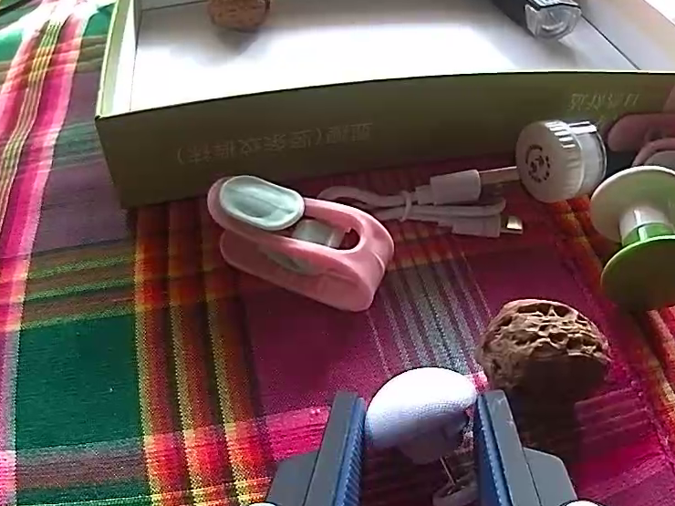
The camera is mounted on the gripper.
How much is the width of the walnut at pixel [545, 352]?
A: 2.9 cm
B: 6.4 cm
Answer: A
